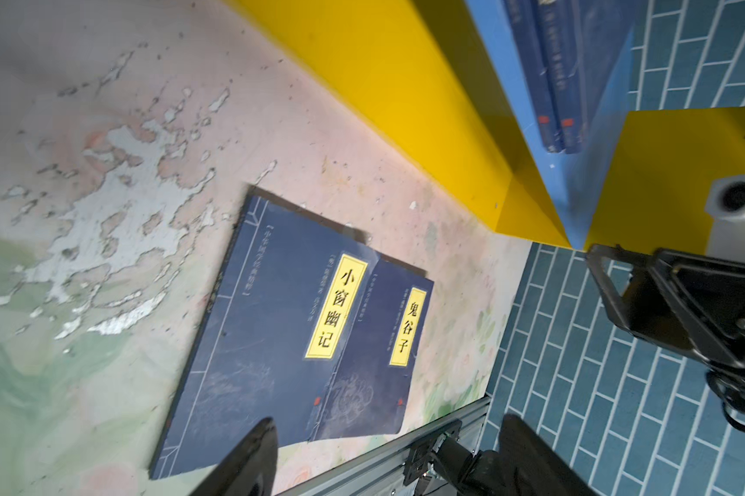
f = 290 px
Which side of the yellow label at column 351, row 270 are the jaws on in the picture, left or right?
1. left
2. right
2.
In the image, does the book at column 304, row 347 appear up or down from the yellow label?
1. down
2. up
1.
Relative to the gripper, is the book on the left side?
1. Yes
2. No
1.
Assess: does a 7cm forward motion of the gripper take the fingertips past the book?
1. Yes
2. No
2.
